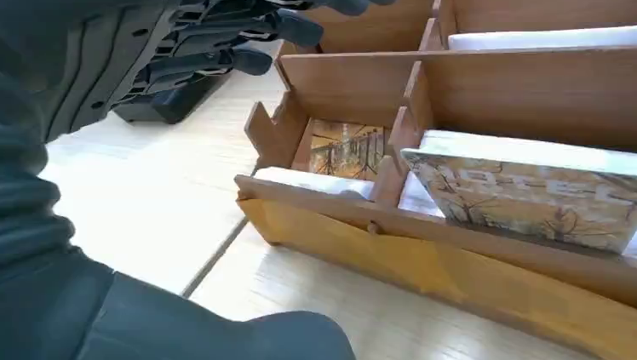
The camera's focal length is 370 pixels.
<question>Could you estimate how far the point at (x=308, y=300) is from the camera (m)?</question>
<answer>About 0.226 m</answer>
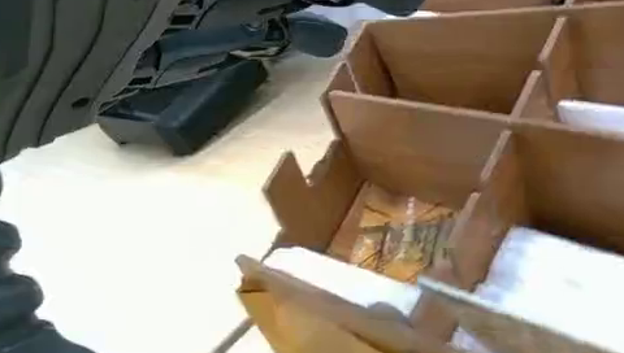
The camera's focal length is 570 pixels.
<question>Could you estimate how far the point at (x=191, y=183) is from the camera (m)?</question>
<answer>About 0.514 m</answer>
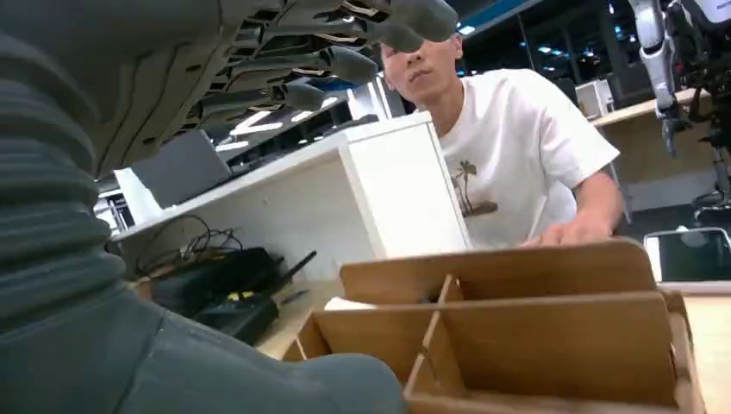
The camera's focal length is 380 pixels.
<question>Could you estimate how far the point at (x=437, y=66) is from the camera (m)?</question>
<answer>About 0.739 m</answer>
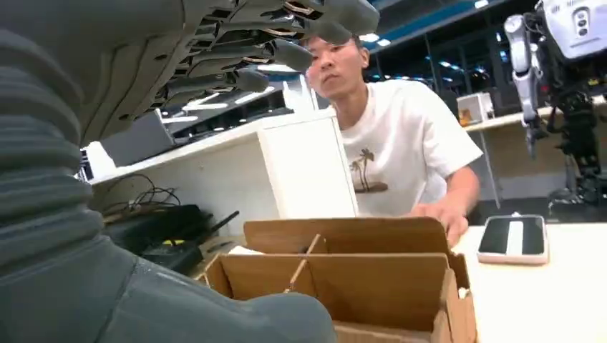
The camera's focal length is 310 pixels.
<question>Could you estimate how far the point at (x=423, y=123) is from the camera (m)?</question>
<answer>About 0.785 m</answer>
